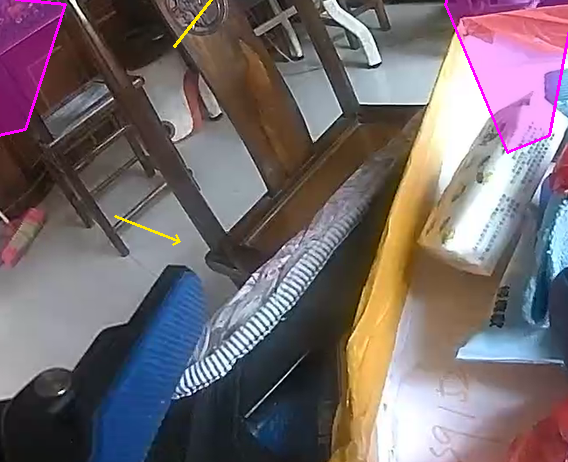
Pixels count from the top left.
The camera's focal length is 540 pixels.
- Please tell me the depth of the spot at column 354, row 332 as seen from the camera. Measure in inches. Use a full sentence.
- The camera is separated from the spot at column 354, row 332 by 7.7 inches.
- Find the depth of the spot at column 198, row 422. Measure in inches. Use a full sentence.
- The estimated depth of the spot at column 198, row 422 from the camera is 9.5 inches.
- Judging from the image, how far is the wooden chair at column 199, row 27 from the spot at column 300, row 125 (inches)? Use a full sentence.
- The actual distance between the wooden chair at column 199, row 27 and the spot at column 300, row 125 is close to 9.3 inches.
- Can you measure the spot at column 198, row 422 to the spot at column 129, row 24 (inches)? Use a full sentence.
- Between the spot at column 198, row 422 and the spot at column 129, row 24, the distance is 83.0 inches.
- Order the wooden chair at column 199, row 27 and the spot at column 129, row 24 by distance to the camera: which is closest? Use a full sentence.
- The nearer to the camera, of the wooden chair at column 199, row 27 and the spot at column 129, row 24, is the wooden chair at column 199, row 27.
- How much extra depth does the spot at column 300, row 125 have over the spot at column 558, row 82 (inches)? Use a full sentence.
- Relative to the camera, the spot at column 300, row 125 is deeper than the spot at column 558, row 82 by 25.1 inches.
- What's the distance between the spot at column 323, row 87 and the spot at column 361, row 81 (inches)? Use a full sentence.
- From the spot at column 323, row 87 to the spot at column 361, row 81 it is 6.6 inches.
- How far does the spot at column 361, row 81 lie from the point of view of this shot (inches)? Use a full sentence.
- From the viewpoint of this photo, the spot at column 361, row 81 is 85.2 inches away.
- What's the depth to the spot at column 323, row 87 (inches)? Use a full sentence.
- From the look of it, the spot at column 323, row 87 is 87.8 inches from the camera.
